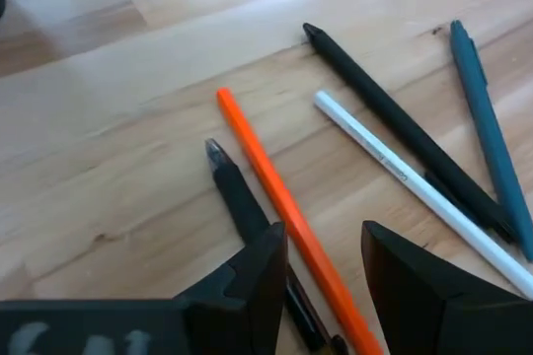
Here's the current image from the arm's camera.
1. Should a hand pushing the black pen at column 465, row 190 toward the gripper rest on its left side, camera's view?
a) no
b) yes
a
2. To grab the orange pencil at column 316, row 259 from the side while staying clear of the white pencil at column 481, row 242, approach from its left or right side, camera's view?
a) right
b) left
b
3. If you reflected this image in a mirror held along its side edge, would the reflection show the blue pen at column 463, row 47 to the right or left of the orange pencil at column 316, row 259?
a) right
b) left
b
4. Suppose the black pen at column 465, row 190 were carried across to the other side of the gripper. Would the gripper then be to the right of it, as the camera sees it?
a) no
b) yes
b
